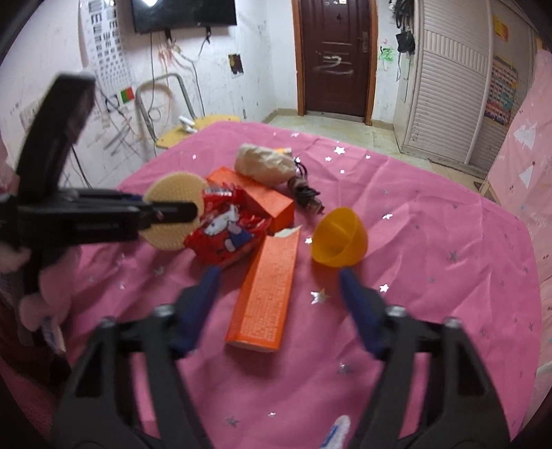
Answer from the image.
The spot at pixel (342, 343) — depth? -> 111 mm
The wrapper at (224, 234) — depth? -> 140 mm
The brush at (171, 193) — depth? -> 166 mm
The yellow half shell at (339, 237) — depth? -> 142 mm
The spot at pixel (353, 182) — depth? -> 218 mm
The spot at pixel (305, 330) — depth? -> 119 mm
